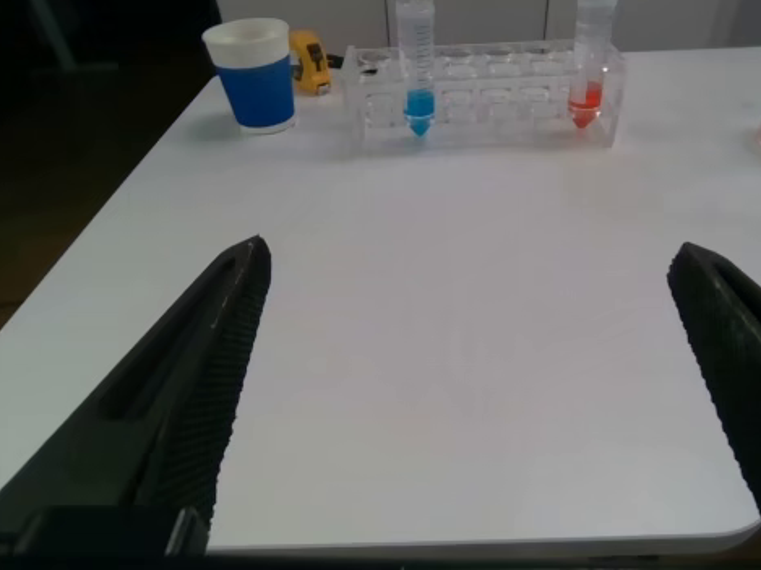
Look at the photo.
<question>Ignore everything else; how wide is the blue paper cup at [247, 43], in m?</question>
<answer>The blue paper cup at [247, 43]: about 0.062 m.</answer>
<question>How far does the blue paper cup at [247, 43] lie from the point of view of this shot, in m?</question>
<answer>Roughly 0.455 m.</answer>
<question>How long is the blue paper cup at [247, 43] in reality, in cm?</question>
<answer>Looks like 10.5 cm.</answer>
